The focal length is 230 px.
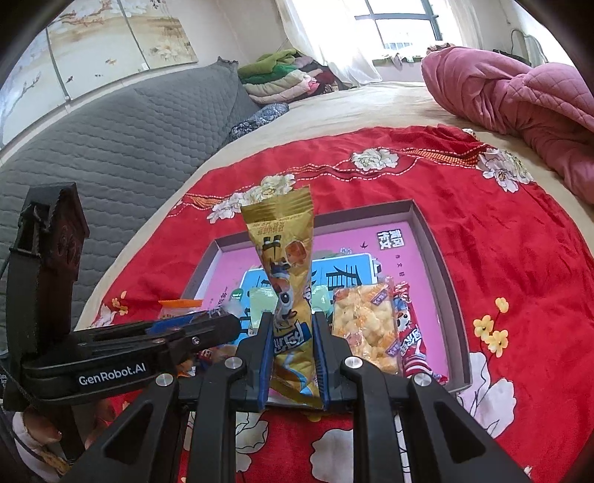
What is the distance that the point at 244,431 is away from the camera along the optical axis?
158 millimetres

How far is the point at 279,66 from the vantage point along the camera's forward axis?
4.266 feet

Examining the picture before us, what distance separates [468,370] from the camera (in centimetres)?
10.9

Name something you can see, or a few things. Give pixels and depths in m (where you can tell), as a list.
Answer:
- red packet (412,342): 0.145 m
- puffed-snack bag (366,327): 0.149 m
- grey quilted headboard (111,149)
- tall yellow snack packet (286,260): 0.093 m

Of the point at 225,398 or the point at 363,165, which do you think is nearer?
the point at 225,398

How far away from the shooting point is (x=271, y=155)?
578 mm

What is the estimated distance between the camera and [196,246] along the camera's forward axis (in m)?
0.40

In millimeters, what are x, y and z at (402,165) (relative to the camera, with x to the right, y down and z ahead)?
(198, -173, 357)

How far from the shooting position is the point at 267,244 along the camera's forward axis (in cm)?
9.5

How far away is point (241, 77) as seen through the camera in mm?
1365

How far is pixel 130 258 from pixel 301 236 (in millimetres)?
598

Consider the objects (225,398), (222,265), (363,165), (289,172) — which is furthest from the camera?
(289,172)

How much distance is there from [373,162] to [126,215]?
2.481 feet

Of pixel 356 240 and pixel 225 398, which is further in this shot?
pixel 356 240

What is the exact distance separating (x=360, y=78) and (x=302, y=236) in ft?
8.57

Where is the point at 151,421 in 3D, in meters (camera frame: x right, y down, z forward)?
(-0.042, 0.047, 0.044)

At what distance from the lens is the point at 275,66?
129.5 cm

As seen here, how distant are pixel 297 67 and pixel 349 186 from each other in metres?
1.92
